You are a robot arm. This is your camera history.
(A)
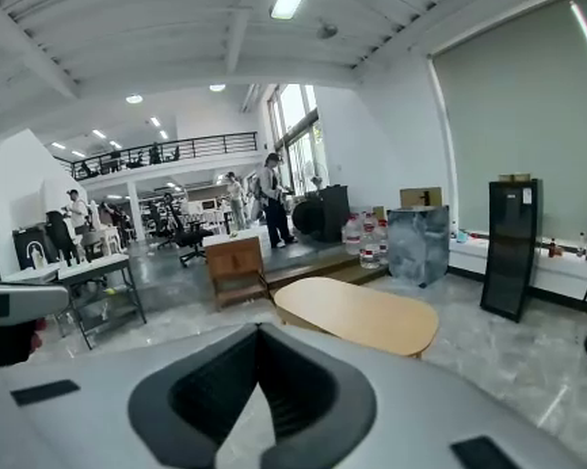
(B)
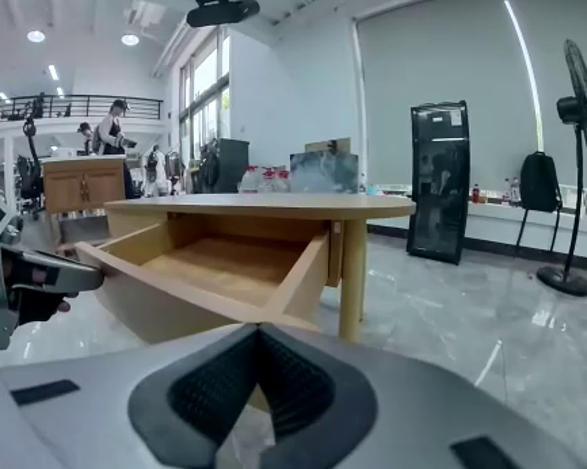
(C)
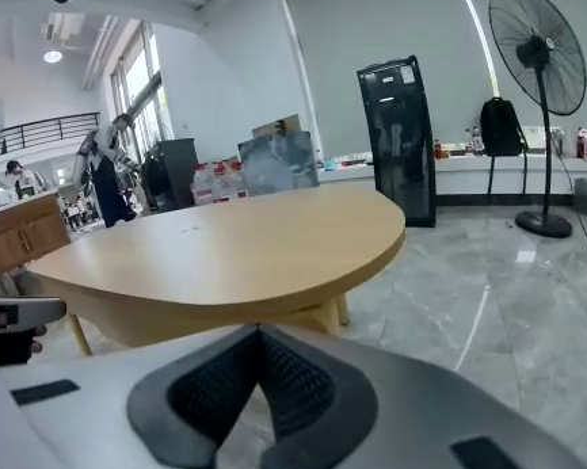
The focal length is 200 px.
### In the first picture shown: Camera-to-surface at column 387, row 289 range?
roughly 2.23 metres

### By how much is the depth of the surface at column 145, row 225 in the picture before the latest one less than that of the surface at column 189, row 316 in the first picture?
1.59 metres

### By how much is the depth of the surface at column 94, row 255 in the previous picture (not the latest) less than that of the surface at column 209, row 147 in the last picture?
2.47 metres

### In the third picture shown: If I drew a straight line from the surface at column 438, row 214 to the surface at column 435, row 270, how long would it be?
roughly 0.84 metres

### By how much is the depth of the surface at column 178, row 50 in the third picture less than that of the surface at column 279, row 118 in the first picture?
4.00 metres

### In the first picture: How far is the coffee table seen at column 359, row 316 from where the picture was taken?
roughly 1.10 metres

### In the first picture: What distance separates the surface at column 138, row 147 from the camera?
roughly 4.94 metres

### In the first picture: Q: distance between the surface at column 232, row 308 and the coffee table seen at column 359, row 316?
roughly 1.55 metres

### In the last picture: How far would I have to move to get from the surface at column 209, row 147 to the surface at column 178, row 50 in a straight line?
roughly 1.76 metres

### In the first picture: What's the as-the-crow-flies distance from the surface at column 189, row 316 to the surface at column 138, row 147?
roughly 5.87 metres

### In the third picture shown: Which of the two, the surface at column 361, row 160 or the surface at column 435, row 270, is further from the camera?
the surface at column 361, row 160

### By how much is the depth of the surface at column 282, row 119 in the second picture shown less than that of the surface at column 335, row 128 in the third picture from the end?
0.98 metres

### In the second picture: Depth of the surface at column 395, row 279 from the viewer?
roughly 1.11 metres

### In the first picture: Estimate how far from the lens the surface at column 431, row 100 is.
roughly 1.97 metres

